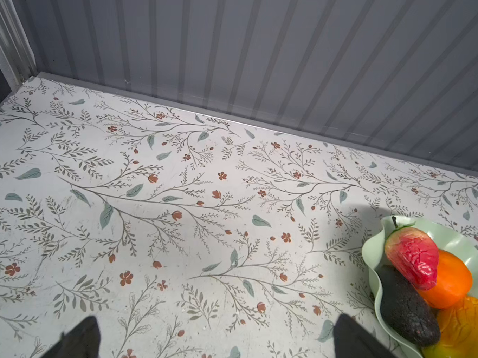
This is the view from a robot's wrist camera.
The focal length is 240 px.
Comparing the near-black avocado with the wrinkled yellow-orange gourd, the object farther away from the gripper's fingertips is the wrinkled yellow-orange gourd.
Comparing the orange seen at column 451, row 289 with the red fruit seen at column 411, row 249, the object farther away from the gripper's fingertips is the orange.
